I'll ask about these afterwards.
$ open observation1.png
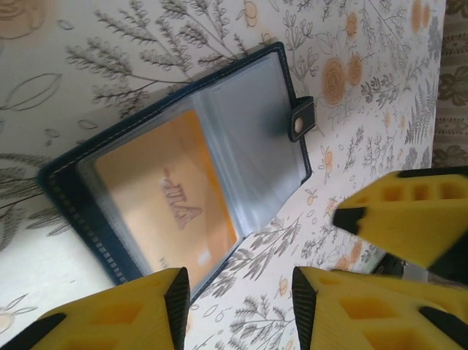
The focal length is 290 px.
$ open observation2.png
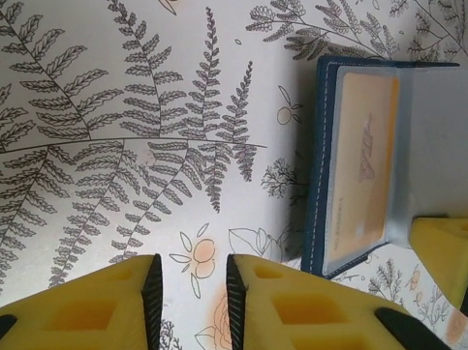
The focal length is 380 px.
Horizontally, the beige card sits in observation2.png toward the right.
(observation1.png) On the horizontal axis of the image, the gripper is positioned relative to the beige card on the right.
